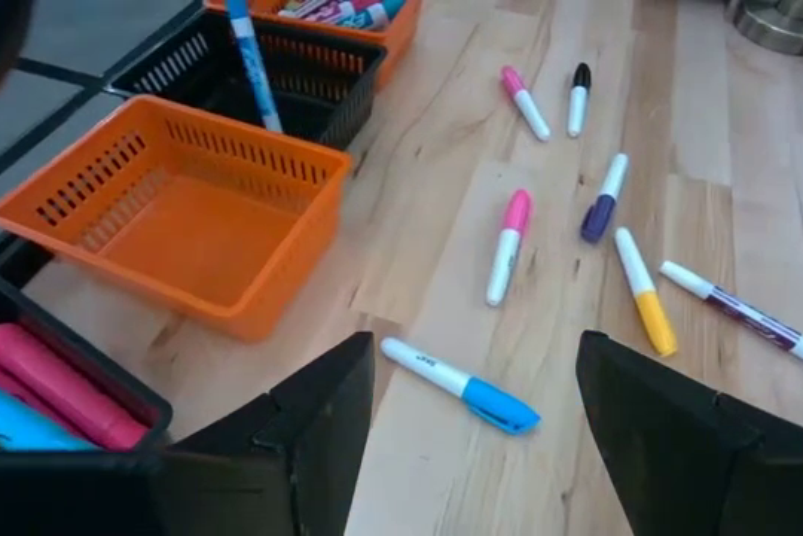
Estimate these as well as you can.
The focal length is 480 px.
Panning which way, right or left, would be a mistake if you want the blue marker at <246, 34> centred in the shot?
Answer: right
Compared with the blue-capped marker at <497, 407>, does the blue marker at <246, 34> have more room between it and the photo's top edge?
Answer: no
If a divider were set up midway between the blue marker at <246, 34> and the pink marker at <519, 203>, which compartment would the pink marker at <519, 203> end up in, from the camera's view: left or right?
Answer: right
